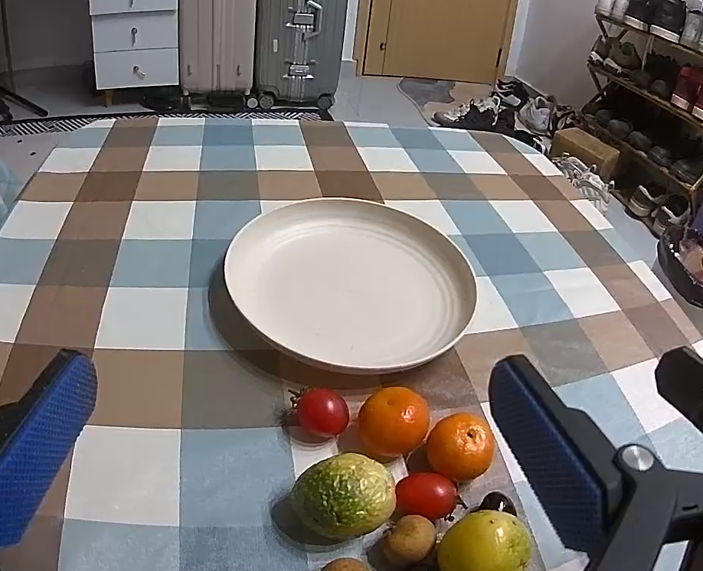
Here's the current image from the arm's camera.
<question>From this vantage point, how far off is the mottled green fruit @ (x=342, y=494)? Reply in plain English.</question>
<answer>The camera sees the mottled green fruit @ (x=342, y=494) at a depth of 0.236 m.</answer>
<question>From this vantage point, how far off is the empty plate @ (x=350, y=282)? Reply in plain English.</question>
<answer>The camera sees the empty plate @ (x=350, y=282) at a depth of 0.427 m.</answer>
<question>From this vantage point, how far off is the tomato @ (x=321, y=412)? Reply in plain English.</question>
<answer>The camera sees the tomato @ (x=321, y=412) at a depth of 0.297 m.</answer>
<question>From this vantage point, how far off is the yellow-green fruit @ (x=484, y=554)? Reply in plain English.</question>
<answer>The camera sees the yellow-green fruit @ (x=484, y=554) at a depth of 0.209 m.</answer>
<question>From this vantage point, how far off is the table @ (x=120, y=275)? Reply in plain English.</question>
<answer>The camera sees the table @ (x=120, y=275) at a depth of 0.392 m.</answer>
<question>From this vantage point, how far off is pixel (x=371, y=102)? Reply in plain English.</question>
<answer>The camera sees pixel (x=371, y=102) at a depth of 2.202 m.</answer>
